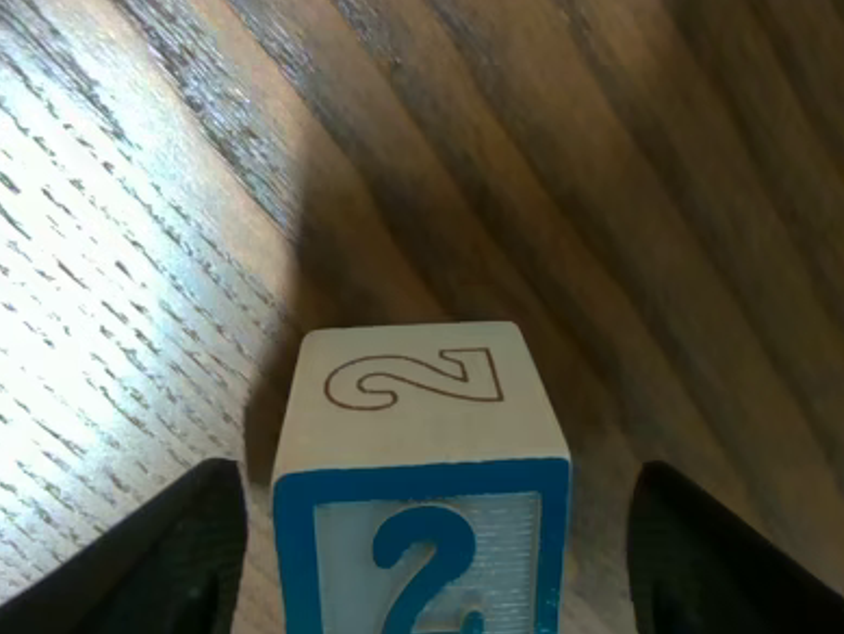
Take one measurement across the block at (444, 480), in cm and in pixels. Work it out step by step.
Real size ≈ 2.9 cm
Opposite edges: (274, 480), (569, 480)
Apparent size = 569 - 274 = 295 px
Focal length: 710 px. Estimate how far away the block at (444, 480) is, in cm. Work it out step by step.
Distance = focal length · real size / apparent size = 710 · 2.9 / 295 = 7.0 cm
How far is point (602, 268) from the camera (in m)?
0.096
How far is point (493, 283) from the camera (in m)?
0.095
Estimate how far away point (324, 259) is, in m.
0.093
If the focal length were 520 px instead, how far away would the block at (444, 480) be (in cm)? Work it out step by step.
Distance = focal length · real size / apparent size = 520 · 2.9 / 295 = 5.1 cm
